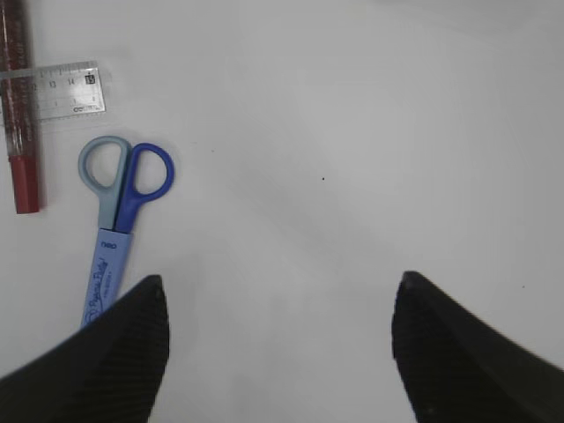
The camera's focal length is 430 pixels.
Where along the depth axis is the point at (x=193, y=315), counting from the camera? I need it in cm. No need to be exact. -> 27 cm
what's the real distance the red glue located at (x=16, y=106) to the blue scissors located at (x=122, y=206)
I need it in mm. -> 78 mm
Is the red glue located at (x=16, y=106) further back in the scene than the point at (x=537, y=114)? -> no
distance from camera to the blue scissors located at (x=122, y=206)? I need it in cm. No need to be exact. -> 26 cm
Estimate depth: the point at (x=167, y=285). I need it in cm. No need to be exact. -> 27 cm
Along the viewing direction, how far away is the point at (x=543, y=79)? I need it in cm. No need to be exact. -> 29 cm
